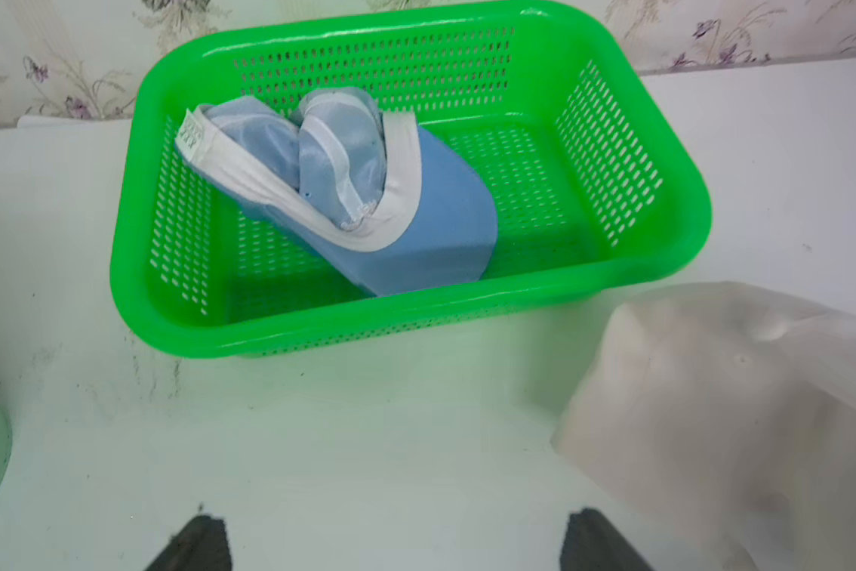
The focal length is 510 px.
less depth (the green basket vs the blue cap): The green basket
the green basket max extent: 37.4 cm
